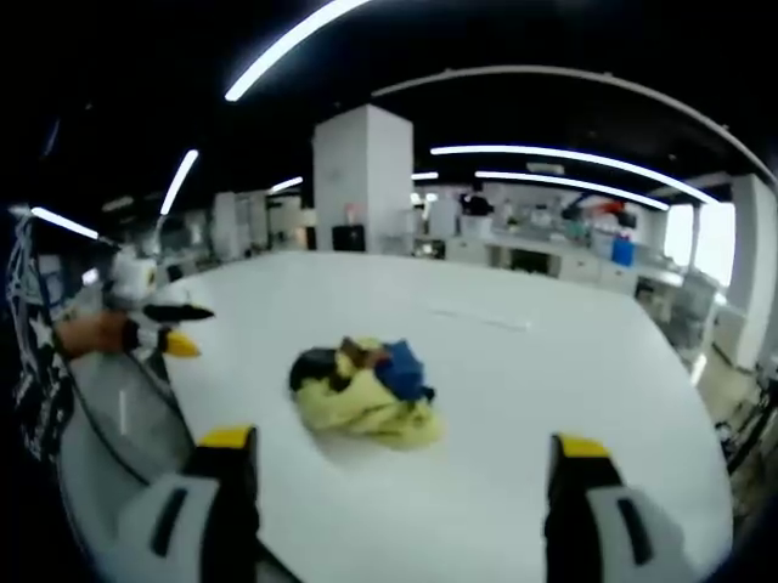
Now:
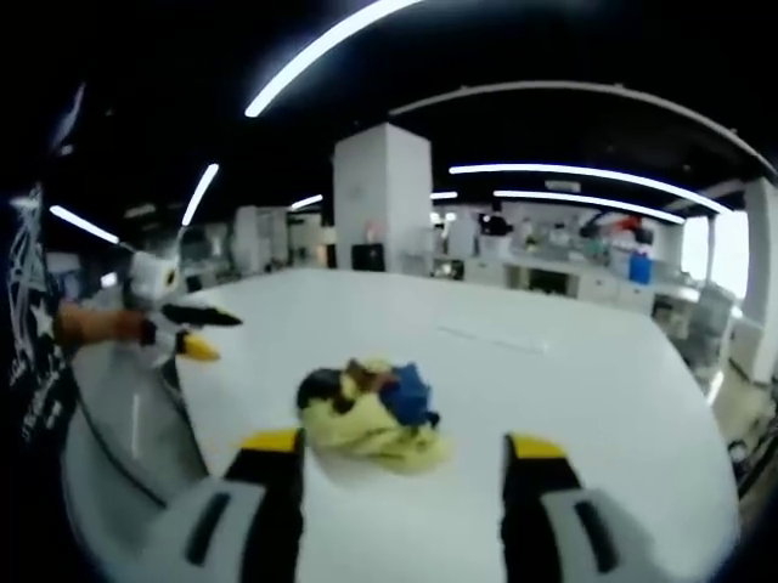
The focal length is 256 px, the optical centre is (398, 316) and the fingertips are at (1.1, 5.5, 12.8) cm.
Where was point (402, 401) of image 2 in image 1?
[397, 377]
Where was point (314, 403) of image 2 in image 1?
[308, 384]
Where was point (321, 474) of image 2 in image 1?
[319, 454]
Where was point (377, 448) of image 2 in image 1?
[375, 426]
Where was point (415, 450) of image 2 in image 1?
[412, 425]
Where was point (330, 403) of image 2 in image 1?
[325, 382]
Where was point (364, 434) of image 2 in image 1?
[361, 412]
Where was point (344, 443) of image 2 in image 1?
[342, 423]
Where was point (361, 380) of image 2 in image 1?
[356, 358]
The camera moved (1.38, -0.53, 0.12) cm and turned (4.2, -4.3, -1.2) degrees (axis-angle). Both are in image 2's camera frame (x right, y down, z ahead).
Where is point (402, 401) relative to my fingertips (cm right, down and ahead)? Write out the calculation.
Match in image 1: (397, 377)
Lens distortion: small
With the camera's turn undone = (397, 377) rotated by (-4.2, 4.3, 1.2) degrees = (415, 398)
Parallax in x = 415 - 402 = 13 px
Pixels from centre = 415 - 398 = 17 px
Depth = (focal length · move right - pixels from centre · move ahead) / parallax = (256 · 1.38 - 17 · 0.12) / 13 = (353.28 - 2.04) / 13 = 351.24 / 13 = 27.0 cm
Right of the camera ≈ 0.5 cm
Down from the camera ≈ 9.3 cm
Offset = (right, down, depth) - fingertips = (0.5, 9.3, 27.0) - (1.1, 5.5, 12.8) = (-0.6, 3.8, 14.2) cm
Is that point where the fingertips would close? no
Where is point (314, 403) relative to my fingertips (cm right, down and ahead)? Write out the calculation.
Match in image 1: (308, 384)
Lens distortion: small
With the camera's turn undone = (308, 384) rotated by (-4.2, 4.3, 1.2) degrees = (326, 401)
Parallax in x = 326 - 314 = 12 px
Pixels from centre = 326 - 398 = -72 px
Depth = (focal length · move right - pixels from centre · move ahead) / parallax = (256 · 1.38 - (-72) · 0.12) / 12 = (353.28 - (-8.64)) / 12 = 361.92 / 12 = 30.2 cm
Right of the camera ≈ -10.8 cm
Down from the camera ≈ 11.2 cm
Offset = (right, down, depth) - fingertips = (-10.8, 11.2, 30.2) - (1.1, 5.5, 12.8) = (-11.9, 5.7, 17.4) cm
Is that point where the fingertips would close? no
